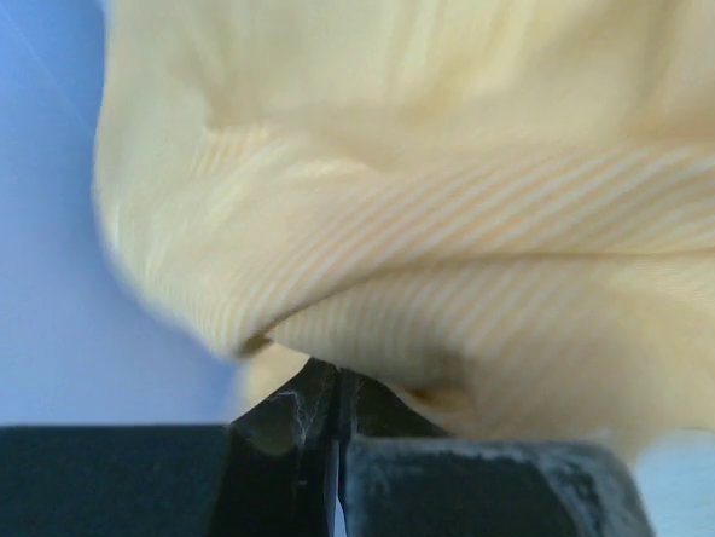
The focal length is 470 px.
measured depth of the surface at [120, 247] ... 145 millimetres.
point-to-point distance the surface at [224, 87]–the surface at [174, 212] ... 40 millimetres.
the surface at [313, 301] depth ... 116 millimetres.
